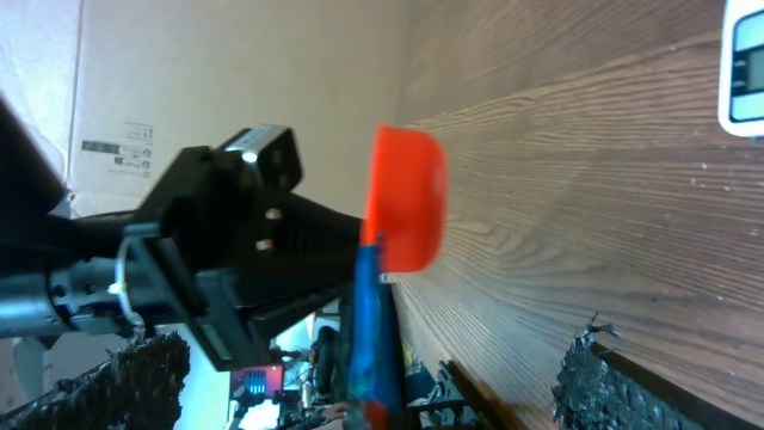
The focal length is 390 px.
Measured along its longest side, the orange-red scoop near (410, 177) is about 2.3 inches.
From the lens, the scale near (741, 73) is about 8.2 inches away.
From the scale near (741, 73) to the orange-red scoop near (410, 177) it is 8.0 inches.
